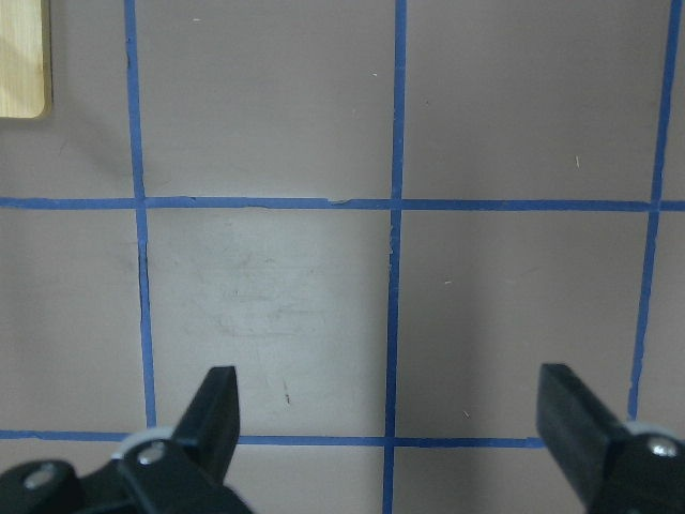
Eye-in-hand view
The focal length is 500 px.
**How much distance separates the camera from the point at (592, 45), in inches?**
About 17.5 inches.

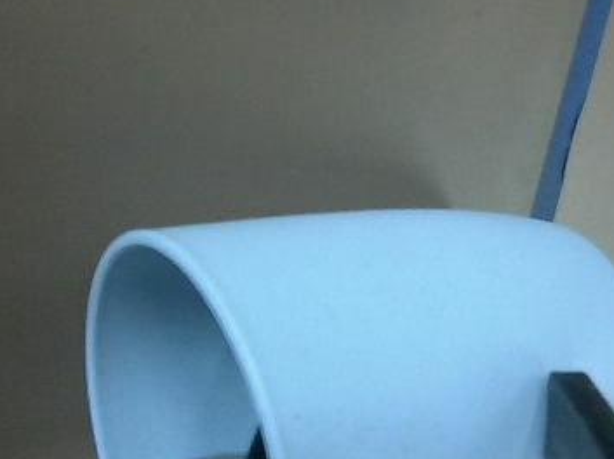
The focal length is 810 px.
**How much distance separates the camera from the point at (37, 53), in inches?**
About 6.2 inches.

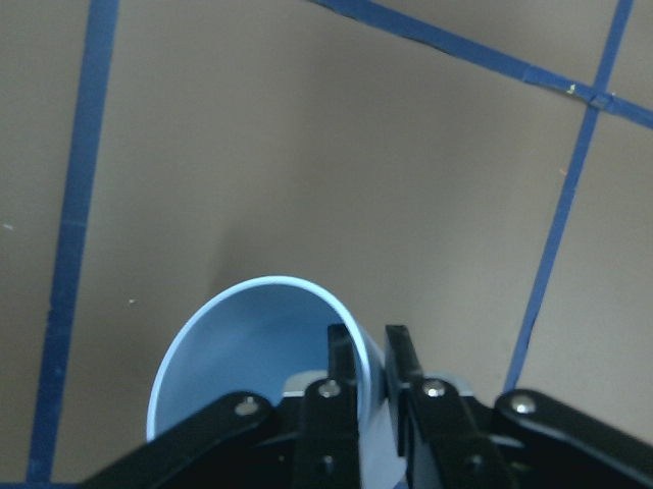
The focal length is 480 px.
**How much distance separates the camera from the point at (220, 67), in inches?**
About 7.9 inches.

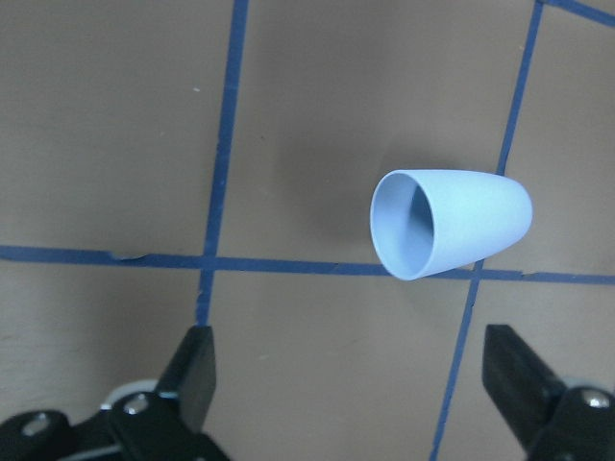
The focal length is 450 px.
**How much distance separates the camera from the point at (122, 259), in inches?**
About 11.9 inches.

